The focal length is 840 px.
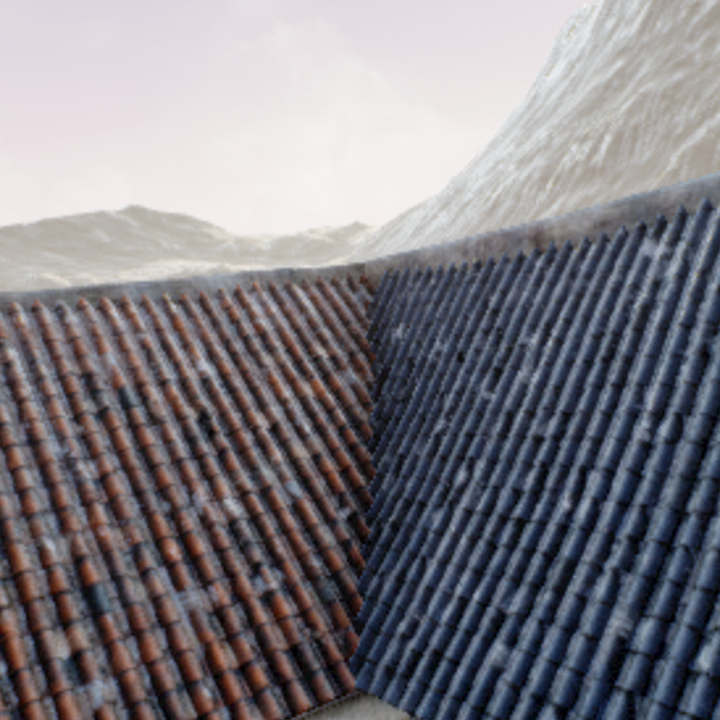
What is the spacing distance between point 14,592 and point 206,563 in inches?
48.6

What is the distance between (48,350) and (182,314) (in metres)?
1.32

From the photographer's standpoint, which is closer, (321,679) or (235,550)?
(321,679)

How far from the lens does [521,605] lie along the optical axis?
4.89 m

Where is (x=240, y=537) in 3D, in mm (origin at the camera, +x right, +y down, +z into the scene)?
(-875, 1343, 6289)

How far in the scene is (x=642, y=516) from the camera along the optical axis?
181 inches

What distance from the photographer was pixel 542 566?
4.96m

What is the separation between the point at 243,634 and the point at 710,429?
130 inches

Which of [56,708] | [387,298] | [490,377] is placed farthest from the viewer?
[387,298]

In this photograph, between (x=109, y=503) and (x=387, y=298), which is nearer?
(x=109, y=503)

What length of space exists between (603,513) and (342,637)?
7.04ft

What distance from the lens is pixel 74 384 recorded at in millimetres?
6935

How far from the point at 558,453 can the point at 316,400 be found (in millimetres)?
2784

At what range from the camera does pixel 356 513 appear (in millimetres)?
6731

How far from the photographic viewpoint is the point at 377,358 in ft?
26.7

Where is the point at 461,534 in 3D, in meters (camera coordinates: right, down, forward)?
(0.71, 1.23, 5.75)

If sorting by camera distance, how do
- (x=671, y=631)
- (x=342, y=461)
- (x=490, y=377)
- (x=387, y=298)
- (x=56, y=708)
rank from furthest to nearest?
(x=387, y=298) > (x=342, y=461) > (x=490, y=377) > (x=56, y=708) > (x=671, y=631)

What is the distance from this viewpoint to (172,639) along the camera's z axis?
218 inches

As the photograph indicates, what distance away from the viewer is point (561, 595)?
4749 millimetres

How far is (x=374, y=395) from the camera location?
25.8 feet

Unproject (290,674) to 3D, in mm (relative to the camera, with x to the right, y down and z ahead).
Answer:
(-451, 2108, 5544)

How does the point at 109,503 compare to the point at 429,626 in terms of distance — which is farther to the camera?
the point at 109,503

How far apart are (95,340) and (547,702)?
4.88 m
